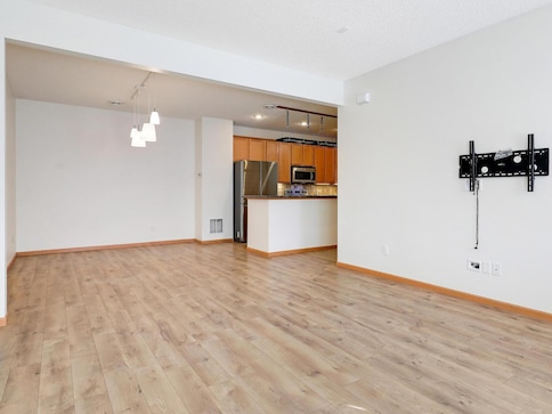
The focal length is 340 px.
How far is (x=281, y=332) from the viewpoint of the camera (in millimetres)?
2697

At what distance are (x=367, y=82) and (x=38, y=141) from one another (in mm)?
5662

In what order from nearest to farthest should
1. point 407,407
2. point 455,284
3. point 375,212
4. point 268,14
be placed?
point 407,407 → point 268,14 → point 455,284 → point 375,212

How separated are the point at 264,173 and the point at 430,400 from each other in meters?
6.17

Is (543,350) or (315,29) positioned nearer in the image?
(543,350)

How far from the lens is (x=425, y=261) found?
3.87m

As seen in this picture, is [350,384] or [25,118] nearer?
[350,384]

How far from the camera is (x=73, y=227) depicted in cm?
634

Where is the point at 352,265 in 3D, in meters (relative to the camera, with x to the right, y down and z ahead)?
(1.11, 0.83, 4.80)

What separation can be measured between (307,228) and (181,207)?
2969 millimetres

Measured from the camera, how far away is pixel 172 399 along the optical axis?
1.83 m

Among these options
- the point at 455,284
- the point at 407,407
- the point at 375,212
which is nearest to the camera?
the point at 407,407

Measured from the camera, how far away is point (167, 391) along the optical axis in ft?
6.25

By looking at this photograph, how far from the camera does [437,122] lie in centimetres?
371

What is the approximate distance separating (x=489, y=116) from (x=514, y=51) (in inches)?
23.6

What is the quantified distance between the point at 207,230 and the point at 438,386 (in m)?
5.95

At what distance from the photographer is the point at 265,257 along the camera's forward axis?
228 inches

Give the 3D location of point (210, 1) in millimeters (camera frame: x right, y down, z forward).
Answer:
(-558, -1754, 2861)

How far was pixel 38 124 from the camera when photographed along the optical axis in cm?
600

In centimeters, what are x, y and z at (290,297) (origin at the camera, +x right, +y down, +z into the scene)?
(16, 96, 360)

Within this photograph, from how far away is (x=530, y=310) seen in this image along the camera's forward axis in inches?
118

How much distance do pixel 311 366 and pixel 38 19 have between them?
355 cm

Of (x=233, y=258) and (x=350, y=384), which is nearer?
(x=350, y=384)
